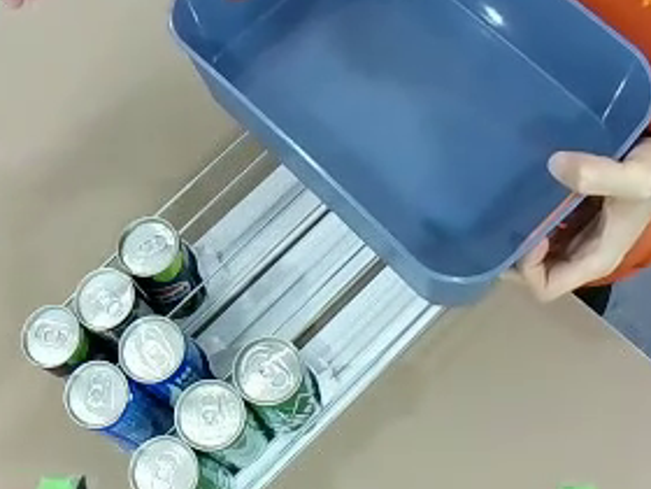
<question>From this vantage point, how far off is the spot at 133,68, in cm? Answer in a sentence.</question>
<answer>The spot at 133,68 appears at a camera distance of 88.1 cm.</answer>
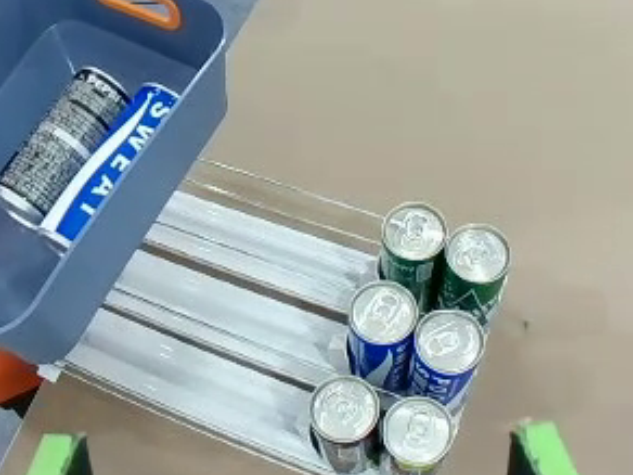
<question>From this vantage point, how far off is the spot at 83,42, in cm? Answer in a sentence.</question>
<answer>The spot at 83,42 appears at a camera distance of 60.4 cm.</answer>
